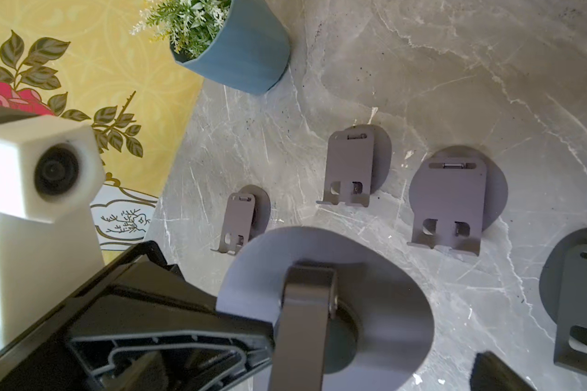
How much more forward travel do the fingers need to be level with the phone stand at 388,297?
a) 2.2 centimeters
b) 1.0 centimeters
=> a) 2.2 centimeters
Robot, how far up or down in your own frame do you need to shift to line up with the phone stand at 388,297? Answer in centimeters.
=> 0.7 centimeters up
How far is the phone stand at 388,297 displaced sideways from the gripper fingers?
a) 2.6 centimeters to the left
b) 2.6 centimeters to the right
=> b) 2.6 centimeters to the right
